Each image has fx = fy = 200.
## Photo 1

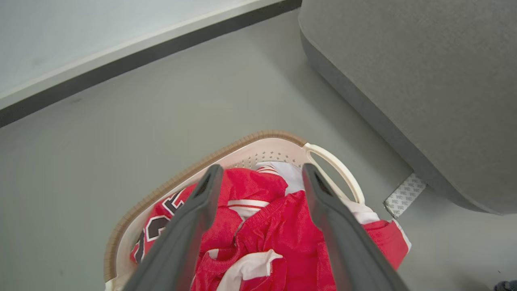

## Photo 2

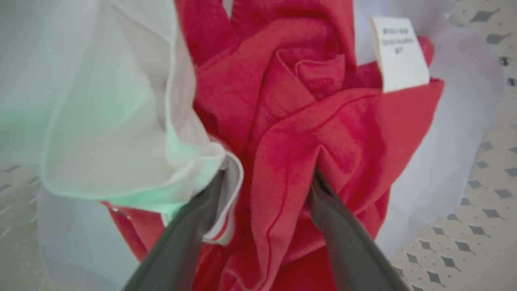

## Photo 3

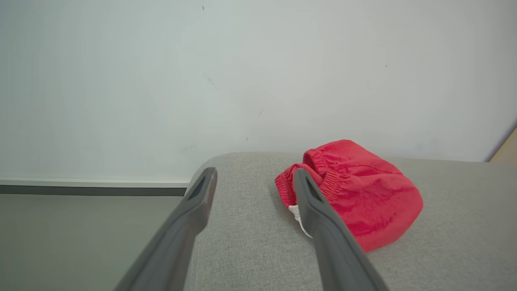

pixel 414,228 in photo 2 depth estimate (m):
0.26
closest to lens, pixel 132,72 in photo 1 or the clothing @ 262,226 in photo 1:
clothing @ 262,226 in photo 1
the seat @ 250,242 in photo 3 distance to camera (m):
0.23
